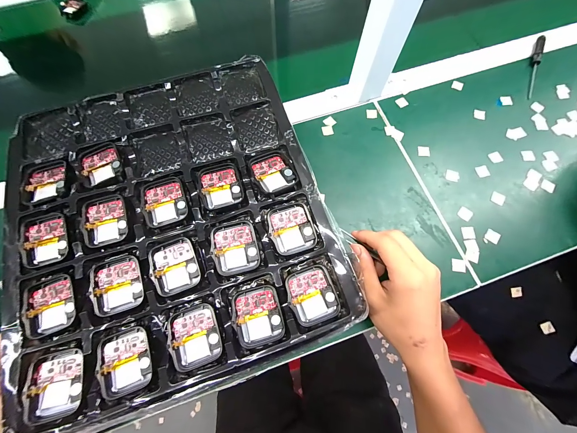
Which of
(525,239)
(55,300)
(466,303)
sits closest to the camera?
(55,300)

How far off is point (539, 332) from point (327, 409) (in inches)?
14.26

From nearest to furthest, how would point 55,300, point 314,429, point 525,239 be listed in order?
point 55,300 → point 525,239 → point 314,429

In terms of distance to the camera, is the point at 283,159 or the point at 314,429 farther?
the point at 314,429

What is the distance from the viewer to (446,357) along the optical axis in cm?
25.3

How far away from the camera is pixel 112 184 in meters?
0.221

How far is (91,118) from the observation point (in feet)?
0.832

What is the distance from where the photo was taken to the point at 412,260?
0.240 meters

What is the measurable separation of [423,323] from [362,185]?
0.183 meters

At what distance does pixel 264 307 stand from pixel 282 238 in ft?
0.191

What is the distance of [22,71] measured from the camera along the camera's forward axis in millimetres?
770

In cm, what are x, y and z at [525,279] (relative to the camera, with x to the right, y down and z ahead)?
(38.8, 10.3, 39.7)

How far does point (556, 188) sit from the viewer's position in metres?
0.341

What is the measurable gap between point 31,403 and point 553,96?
720 mm

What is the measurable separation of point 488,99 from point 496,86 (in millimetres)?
32

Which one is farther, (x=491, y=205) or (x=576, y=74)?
(x=576, y=74)

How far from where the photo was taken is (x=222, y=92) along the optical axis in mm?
267

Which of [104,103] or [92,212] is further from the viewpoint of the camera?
[104,103]

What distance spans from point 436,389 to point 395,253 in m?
0.146

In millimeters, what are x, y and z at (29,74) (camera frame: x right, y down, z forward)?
(-830, -454, 778)

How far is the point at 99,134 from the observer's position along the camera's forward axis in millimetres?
250

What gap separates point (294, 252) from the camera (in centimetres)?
20.7

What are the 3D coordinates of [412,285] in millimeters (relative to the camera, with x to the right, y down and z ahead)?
(116, 64, 227)
